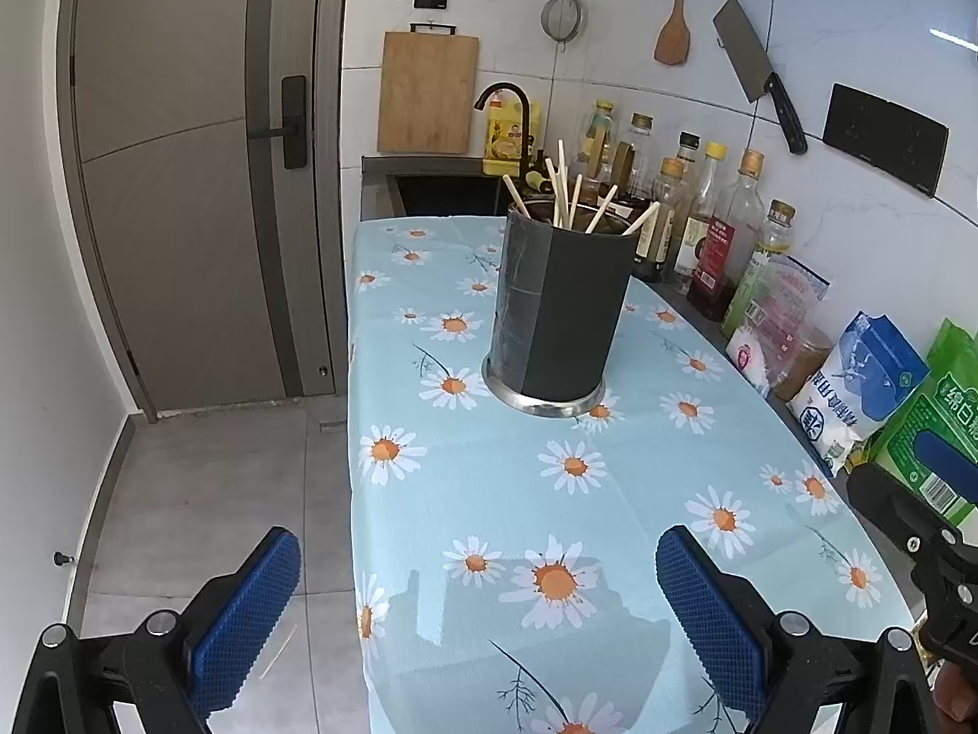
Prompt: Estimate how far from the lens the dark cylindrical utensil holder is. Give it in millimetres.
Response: 329 mm

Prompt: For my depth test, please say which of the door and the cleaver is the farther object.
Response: The door

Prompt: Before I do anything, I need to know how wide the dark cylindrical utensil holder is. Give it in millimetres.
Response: 102 mm

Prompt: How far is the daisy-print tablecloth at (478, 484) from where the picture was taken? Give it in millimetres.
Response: 322 mm

